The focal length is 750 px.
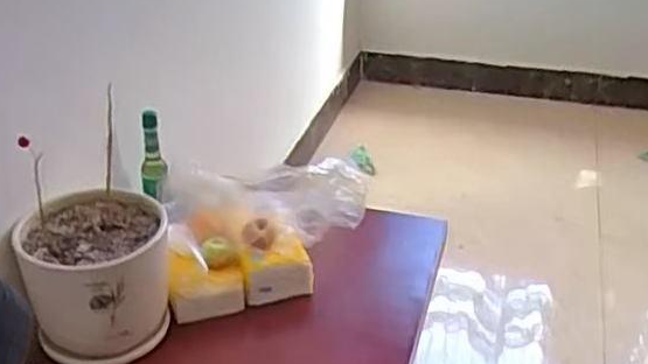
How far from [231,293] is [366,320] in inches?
7.00

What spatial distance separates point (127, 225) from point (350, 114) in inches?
50.02

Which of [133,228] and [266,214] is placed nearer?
[133,228]

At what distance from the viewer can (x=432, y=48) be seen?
2037 mm

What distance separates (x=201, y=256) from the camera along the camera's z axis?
974 millimetres

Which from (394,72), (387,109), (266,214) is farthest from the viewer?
(394,72)

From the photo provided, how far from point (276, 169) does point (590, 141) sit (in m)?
0.959

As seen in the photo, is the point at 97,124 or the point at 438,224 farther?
the point at 438,224

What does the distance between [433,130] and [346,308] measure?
3.297ft

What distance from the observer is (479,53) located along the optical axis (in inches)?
76.52

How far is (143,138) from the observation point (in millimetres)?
1093

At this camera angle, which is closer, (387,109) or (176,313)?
(176,313)

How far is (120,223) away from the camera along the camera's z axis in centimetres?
92.1

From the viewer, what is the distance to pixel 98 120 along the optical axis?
35.51 inches

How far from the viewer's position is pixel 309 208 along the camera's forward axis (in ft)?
3.345

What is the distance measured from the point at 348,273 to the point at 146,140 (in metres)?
0.351

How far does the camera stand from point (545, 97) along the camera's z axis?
6.352 ft

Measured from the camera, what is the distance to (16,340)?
32.0 cm

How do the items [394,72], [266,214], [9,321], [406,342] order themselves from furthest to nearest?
[394,72], [266,214], [406,342], [9,321]

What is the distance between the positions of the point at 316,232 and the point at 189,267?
0.183 metres

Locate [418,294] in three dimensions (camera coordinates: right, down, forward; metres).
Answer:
(0.121, 0.144, 0.964)

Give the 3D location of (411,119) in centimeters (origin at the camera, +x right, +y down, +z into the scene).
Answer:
(23.4, -16.7, 201.5)

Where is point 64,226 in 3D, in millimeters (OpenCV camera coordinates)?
(-308, 53, 894)
